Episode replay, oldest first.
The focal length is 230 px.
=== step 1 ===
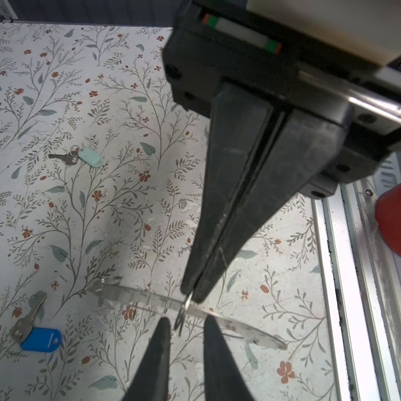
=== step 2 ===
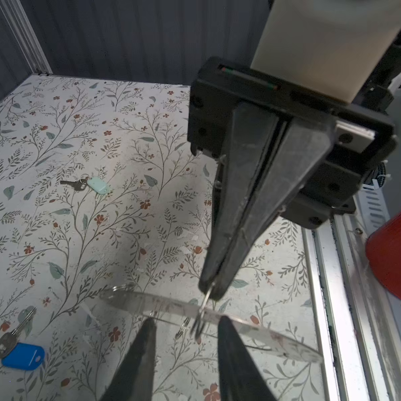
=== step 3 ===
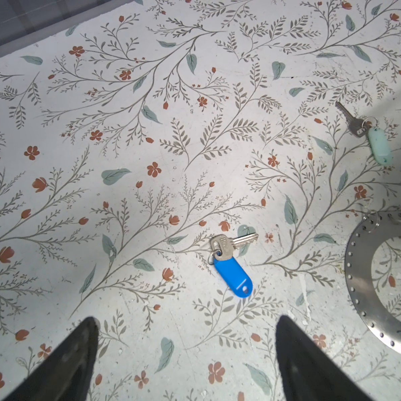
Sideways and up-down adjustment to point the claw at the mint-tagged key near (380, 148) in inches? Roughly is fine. right 10 in, up 1 in
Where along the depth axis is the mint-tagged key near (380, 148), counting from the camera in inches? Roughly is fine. 11 in
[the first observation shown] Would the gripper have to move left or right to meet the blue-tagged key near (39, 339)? left
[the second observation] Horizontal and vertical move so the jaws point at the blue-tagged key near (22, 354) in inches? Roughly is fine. left 7 in, down 7 in
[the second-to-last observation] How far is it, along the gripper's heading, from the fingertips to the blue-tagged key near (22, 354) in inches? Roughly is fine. 4 in
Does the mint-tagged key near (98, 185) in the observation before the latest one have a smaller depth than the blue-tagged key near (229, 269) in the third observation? no
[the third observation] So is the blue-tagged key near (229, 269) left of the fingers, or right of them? right
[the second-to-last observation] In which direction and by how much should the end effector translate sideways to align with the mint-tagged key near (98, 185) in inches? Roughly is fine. left 6 in
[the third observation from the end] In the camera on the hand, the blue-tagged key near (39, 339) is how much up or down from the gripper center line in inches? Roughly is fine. down 6 in
